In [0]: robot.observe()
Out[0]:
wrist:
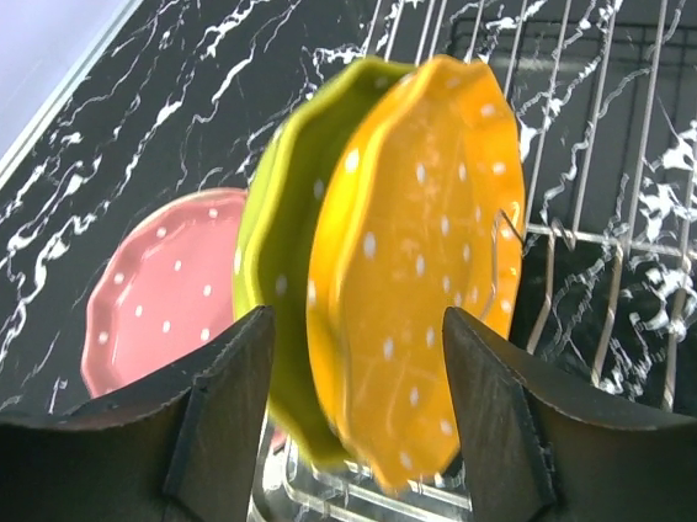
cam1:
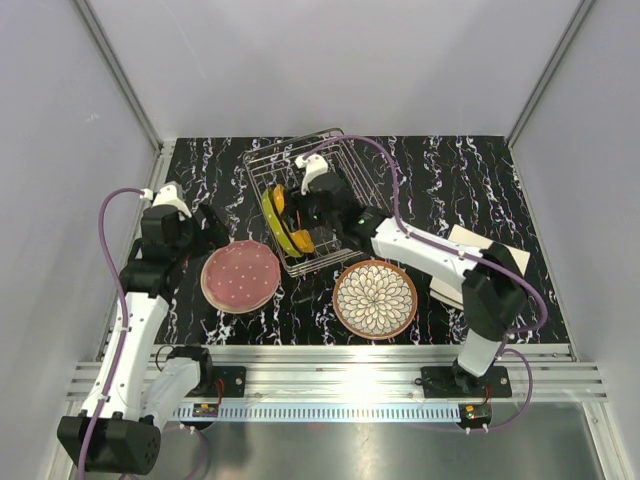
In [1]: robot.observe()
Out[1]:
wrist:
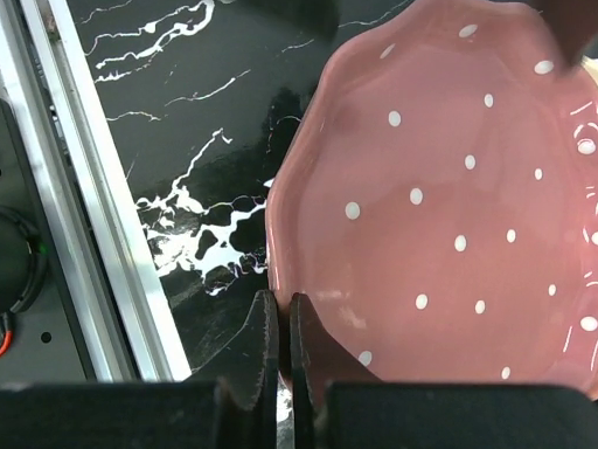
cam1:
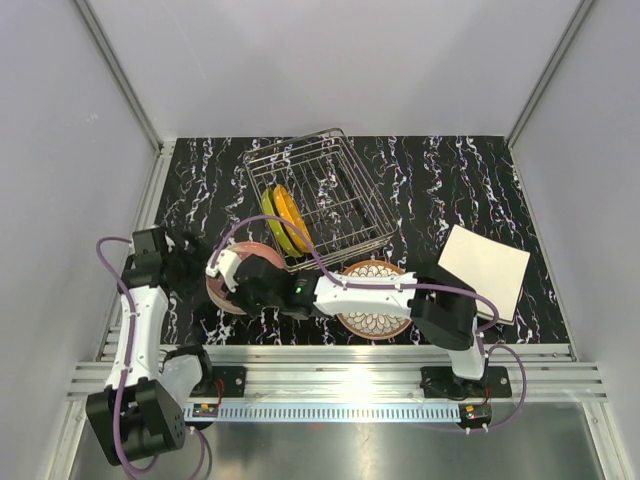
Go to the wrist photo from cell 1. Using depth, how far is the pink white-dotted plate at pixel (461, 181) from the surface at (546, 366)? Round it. Straight line: 3 inches.
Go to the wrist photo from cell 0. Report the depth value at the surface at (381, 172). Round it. Looks like 6 inches.
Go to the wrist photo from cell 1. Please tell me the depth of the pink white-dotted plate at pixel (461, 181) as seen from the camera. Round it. 7 inches from the camera.
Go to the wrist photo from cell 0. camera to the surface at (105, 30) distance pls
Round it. Approximately 19 inches.
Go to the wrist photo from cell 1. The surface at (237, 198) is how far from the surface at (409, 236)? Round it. My estimate is 5 inches.
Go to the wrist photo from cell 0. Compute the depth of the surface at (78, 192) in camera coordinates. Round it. Around 17 inches.
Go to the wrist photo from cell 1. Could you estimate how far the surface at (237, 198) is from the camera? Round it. 10 inches from the camera.
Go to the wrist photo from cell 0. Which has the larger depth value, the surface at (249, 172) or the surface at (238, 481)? That's the surface at (249, 172).
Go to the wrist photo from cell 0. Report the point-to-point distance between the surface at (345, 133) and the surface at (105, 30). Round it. The distance is about 17 inches.
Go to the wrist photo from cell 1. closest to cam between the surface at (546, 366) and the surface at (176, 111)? The surface at (546, 366) is in front.
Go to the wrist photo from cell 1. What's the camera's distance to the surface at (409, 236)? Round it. 7 inches, roughly.
